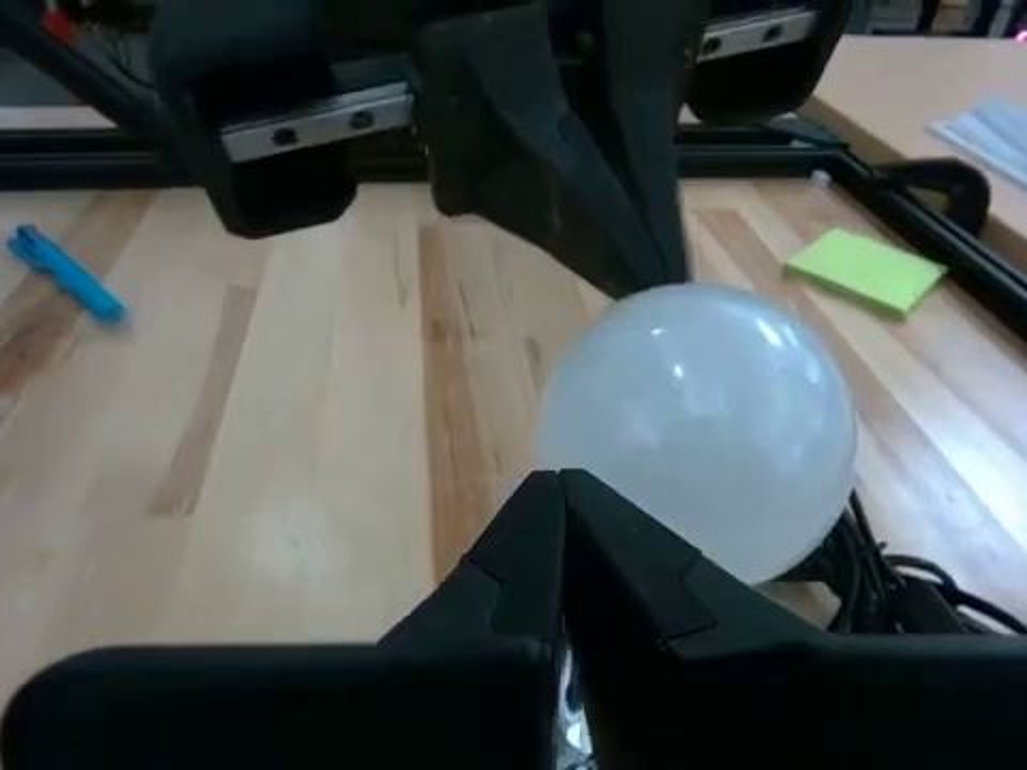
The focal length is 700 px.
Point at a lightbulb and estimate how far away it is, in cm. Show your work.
Position in the image: (696, 398)
Edges: (578, 339), (849, 495)
Apparent span = √((849 - 578)² + (495 - 339)²) = 313 px
Real span ≈ 5.7 cm
Depth = focal length · real span / apparent span = 700 · 5.7 / 313 = 12.7 cm
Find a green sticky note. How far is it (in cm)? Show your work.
Position in the image: (859, 266)
Edges: (812, 245), (924, 292)
Apparent span = √((924 - 812)² + (292 - 245)²) = 121 px
Real span ≈ 7.2 cm
Depth = focal length · real span / apparent span = 700 · 7.2 / 121 = 41.7 cm
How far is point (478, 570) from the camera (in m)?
0.073
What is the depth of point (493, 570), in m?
0.073
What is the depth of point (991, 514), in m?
0.284
